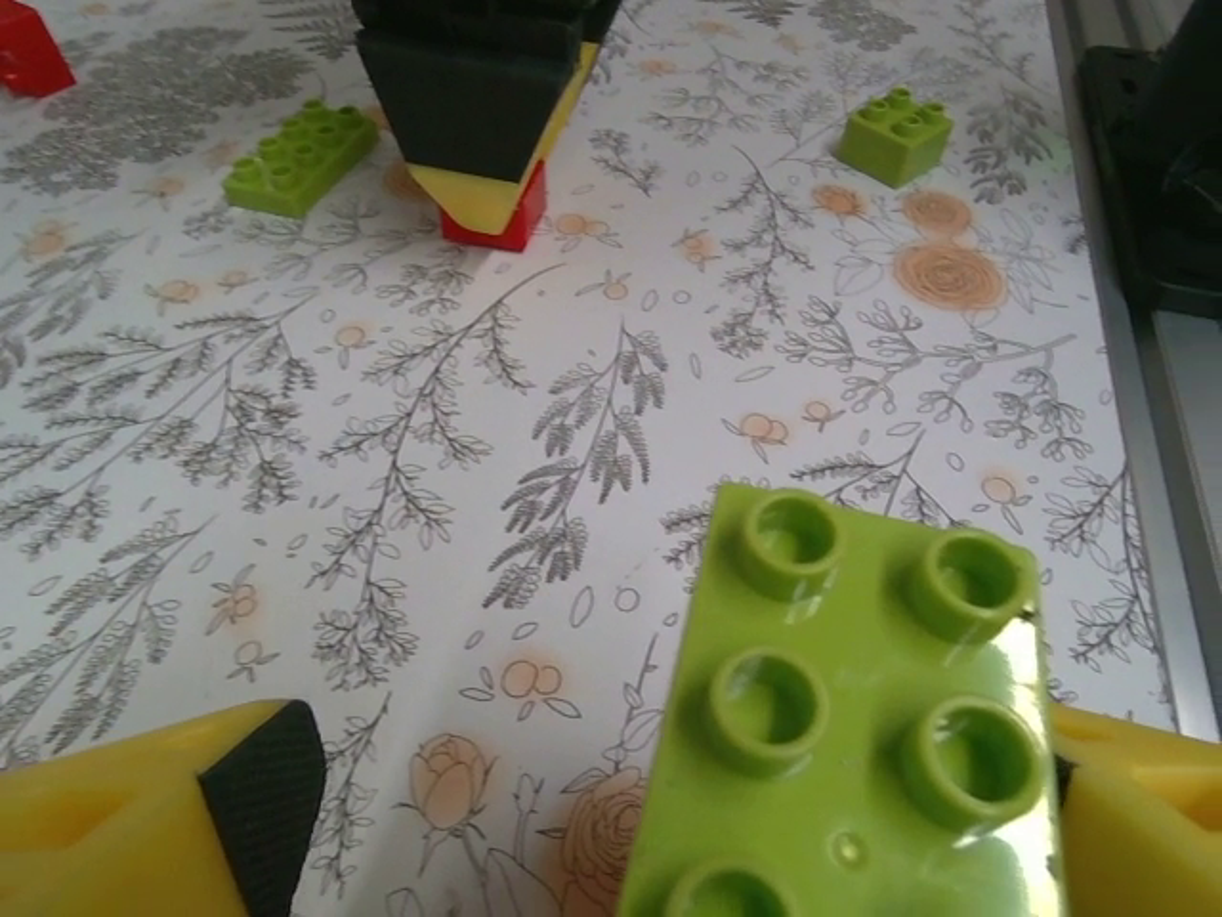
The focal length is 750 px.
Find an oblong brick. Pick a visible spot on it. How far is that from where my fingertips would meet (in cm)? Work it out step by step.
Where the fingertips would meet: pixel (631, 732), depth ≈ 9.4 cm
Oblong brick: pixel (850, 747), depth ≈ 6.1 cm
Ahead = object depth - fingertip depth = 6.1 - 9.4 = -3.3 cm
Right of the fingertips ≈ 1.7 cm
Down from the fingertips ≈ -1.1 cm
Total distance = sqrt(ahead^2 + right^2 + down^2) = sqrt((-3.3)^2 + 1.7^2 + (-1.1)^2) = 3.9 cm
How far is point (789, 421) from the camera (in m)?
0.223
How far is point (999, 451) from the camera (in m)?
0.217
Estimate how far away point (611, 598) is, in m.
0.184
